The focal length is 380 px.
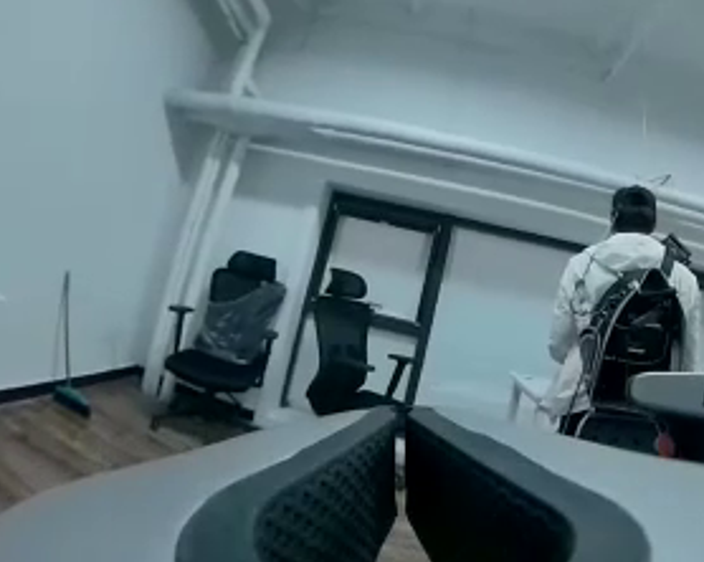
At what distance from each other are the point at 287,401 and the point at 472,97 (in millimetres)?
2799

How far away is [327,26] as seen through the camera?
272.5 centimetres

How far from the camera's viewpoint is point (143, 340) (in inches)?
118.37

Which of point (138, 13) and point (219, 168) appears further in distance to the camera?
point (219, 168)

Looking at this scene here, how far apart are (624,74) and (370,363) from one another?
319.5 cm

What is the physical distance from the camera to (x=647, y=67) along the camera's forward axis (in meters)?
2.37

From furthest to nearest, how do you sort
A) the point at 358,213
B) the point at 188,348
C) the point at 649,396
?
the point at 358,213
the point at 188,348
the point at 649,396

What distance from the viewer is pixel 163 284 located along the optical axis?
10.220 ft

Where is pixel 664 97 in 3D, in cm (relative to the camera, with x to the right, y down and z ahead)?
(261.7, -147.9, 234.5)

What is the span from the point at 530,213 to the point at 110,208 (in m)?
2.92

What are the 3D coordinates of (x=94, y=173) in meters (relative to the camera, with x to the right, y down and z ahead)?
(-1.576, -0.601, 2.076)

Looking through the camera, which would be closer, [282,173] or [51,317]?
[51,317]

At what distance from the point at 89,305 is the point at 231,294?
95.8 centimetres

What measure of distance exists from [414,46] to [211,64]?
5.460 ft

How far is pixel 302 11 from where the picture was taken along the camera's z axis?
2671 millimetres

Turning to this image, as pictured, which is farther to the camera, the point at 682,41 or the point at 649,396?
the point at 682,41

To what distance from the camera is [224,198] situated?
2.71 metres

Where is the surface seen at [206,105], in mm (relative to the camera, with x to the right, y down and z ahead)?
(-1018, -1166, 2378)

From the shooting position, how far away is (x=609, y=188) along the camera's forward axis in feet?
6.69

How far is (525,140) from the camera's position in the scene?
250.9 cm

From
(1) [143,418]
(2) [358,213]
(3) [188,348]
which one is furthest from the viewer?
(2) [358,213]

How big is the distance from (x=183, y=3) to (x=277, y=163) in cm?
137.6

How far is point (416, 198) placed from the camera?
274.1 cm
